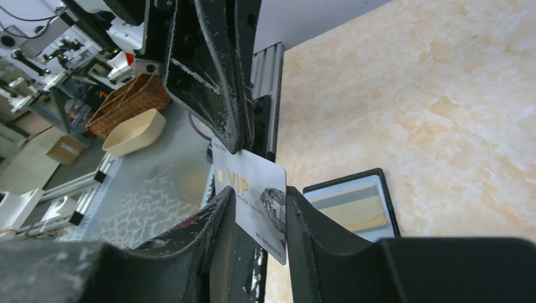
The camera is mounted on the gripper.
Question: What is the current distance between the fingertips and the pale credit card?
Answer: 0.6in

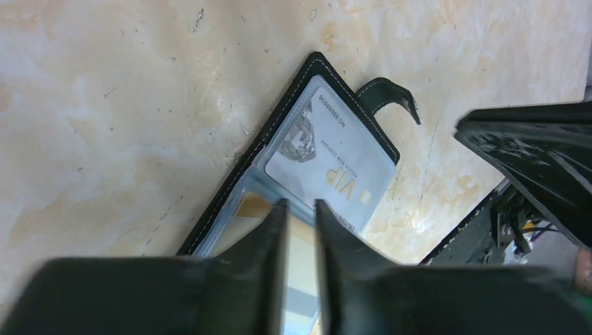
Question: What is the current distance between the fingertips and the pale credit card at pixel column 329, row 163?
Answer: 1.3in

